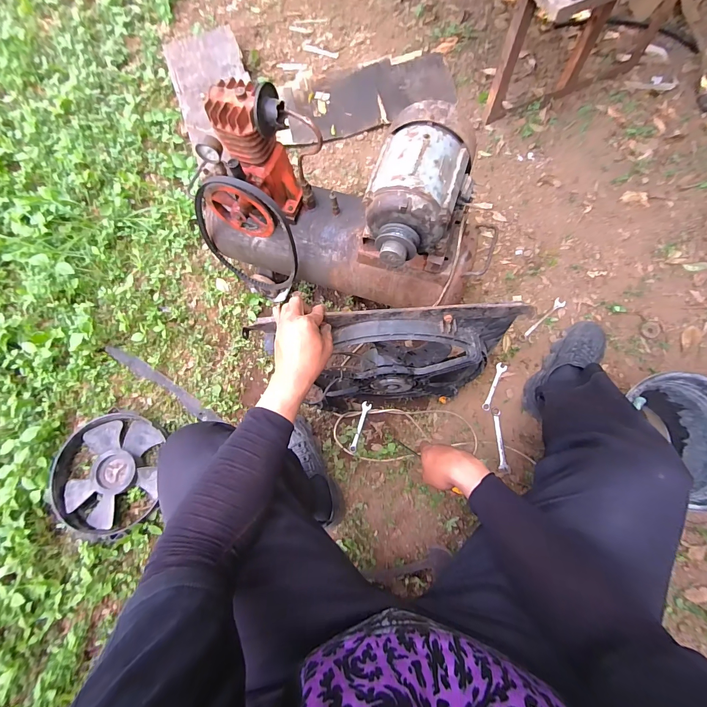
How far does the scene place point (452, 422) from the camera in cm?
89.1

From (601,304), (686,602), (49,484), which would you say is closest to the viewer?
(686,602)

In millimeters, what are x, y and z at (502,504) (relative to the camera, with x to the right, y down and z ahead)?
(203, 206, 448)

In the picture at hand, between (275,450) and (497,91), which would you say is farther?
(497,91)

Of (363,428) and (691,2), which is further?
(691,2)

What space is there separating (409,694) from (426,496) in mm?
601

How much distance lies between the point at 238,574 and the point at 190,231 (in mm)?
1052

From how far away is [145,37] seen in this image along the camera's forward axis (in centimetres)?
132.4

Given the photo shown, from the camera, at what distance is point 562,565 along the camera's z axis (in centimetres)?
37.5

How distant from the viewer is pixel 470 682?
27.6 centimetres

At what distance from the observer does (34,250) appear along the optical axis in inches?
39.47

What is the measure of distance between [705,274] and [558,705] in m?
1.184

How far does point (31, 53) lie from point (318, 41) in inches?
43.26

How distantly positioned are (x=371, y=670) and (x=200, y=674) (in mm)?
139

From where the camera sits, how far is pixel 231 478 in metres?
0.381

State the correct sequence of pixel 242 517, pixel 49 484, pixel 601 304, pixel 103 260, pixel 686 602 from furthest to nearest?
pixel 103 260
pixel 601 304
pixel 49 484
pixel 686 602
pixel 242 517

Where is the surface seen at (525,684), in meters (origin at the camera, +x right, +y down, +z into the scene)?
(0.143, 0.274, 0.273)

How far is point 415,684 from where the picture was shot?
10.42 inches

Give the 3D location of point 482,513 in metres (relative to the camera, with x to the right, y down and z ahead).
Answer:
(0.179, 0.221, 0.455)

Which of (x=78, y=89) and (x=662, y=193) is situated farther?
(x=78, y=89)

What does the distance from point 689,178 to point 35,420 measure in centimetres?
199.8

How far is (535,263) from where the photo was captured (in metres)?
1.006

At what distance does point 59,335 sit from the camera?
945 mm
